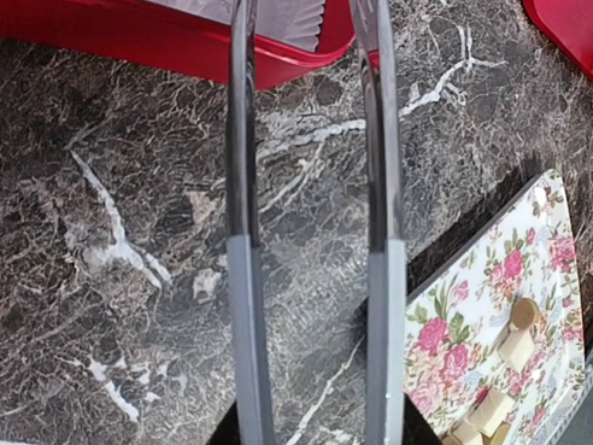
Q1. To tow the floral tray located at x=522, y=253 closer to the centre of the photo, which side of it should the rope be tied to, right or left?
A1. left

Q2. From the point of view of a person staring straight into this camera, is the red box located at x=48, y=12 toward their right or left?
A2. right

